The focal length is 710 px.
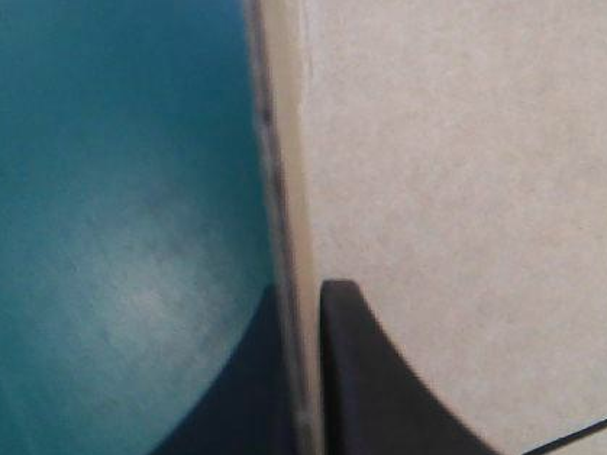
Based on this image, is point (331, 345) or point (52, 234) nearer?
point (331, 345)

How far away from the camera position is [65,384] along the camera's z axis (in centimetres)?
27.0

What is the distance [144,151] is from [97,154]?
0.054ft

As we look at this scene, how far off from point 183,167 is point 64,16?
6.5cm

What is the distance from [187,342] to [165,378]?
0.052 ft

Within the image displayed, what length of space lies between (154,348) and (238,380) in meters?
0.183

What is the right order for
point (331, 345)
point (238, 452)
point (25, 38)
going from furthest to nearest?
point (25, 38)
point (331, 345)
point (238, 452)

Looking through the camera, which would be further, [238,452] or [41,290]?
[41,290]

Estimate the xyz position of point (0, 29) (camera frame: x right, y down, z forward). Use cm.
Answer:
(-10.3, -6.7, 24.0)

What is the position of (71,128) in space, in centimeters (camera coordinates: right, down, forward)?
(-8.0, -3.4, 24.7)

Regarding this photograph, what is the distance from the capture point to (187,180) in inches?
9.80

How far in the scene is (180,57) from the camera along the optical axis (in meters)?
0.239

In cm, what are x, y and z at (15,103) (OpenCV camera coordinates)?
(-10.0, -4.3, 24.6)

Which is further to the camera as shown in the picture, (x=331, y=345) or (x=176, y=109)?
(x=176, y=109)

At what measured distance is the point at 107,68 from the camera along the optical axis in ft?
0.792

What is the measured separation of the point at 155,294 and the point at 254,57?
9.2cm

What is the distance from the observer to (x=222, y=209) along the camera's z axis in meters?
0.251

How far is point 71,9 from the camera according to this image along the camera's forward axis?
23.7 centimetres

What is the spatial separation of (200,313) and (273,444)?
0.617 feet

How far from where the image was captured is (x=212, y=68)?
23.9cm

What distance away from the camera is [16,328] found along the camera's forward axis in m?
0.266

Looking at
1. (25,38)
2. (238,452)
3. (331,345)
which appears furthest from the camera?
(25,38)

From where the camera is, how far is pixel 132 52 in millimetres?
240
